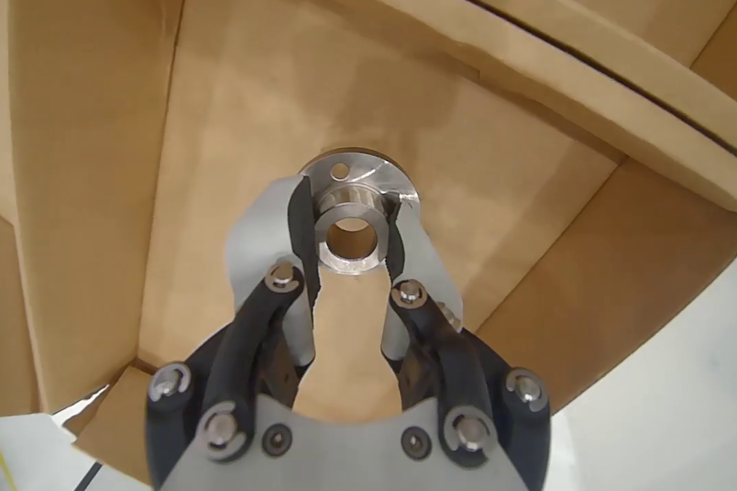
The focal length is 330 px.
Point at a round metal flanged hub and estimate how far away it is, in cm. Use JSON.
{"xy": [355, 185], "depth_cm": 12.8}
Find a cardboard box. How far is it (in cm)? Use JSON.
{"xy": [169, 44], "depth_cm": 14.5}
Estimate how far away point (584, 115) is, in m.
0.086
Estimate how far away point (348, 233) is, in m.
0.136
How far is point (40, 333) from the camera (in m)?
0.172
